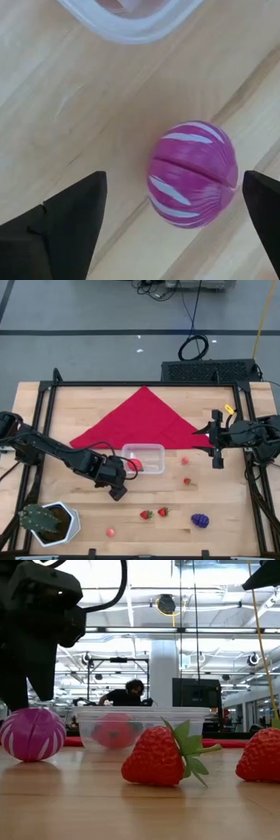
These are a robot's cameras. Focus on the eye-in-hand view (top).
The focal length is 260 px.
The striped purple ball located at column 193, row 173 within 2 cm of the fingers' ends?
Yes

